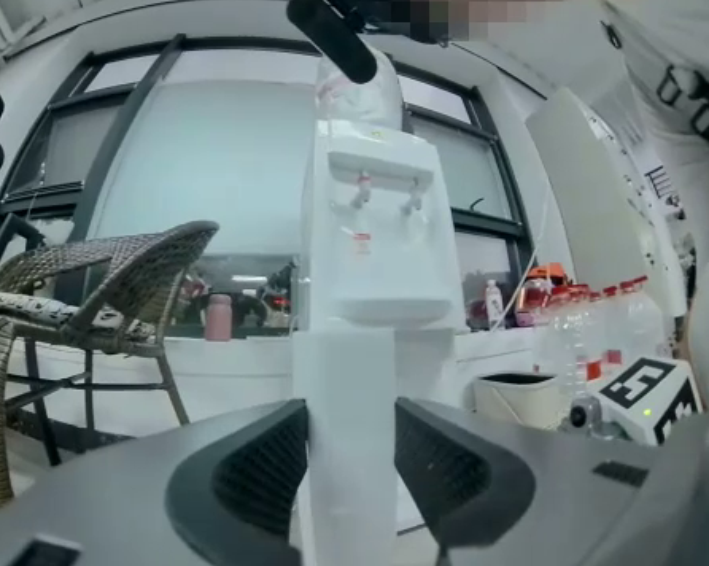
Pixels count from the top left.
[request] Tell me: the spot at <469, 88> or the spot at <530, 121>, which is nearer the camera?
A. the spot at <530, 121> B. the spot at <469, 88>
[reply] A
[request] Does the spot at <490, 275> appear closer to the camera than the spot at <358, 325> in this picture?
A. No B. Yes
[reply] A
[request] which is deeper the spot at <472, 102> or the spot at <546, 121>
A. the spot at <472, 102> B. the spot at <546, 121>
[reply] A
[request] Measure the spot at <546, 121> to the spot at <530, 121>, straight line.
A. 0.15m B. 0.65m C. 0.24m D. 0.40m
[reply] A
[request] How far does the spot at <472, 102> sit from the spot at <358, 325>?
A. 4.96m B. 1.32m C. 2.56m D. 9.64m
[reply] C
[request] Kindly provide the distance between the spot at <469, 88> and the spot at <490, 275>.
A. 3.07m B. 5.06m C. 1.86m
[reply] C
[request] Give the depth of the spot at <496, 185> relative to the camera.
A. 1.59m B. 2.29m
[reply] A
